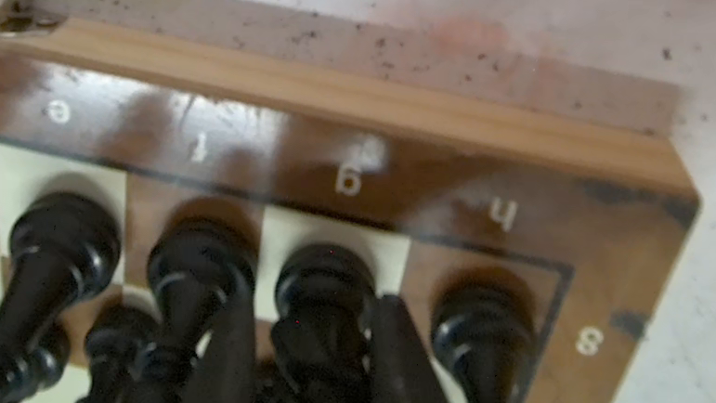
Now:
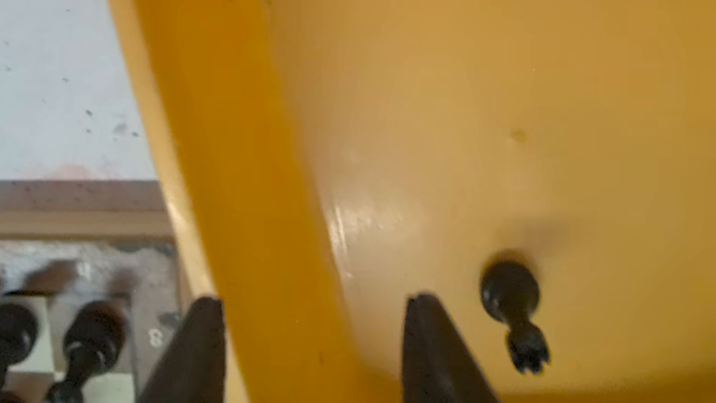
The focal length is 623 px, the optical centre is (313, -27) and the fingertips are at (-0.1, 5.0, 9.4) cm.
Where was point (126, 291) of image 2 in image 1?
[568, 263]
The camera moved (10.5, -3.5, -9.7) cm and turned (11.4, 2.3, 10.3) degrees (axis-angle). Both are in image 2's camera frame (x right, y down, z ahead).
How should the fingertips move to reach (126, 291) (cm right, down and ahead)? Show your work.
Same point in image 1: (568, 263)
Lens distortion: small
Without the rotation = (568, 263) rotated by (-11.4, -2.3, -10.3) degrees = (630, 367)
Parallax in x = 630 - 126 = 504 px
Pixels from centre = 630 - 313 = 317 px
Depth = (focal length · move right - pixels from centre · move ahead) / parallax = (623 · 10.5 - 317 · (-9.7)) / 504 = (6541.5 - (-3074.9)) / 504 = 9616.4 / 504 = 19.1 cm
Right of the camera ≈ -5.7 cm
Down from the camera ≈ 9.0 cm
From the fingertips = (right, down, depth) - fingertips = (-5.7, 9.0, 19.1) - (-0.1, 5.0, 9.4) = (-5.6, 4.0, 9.7) cm
Between the fingers? no
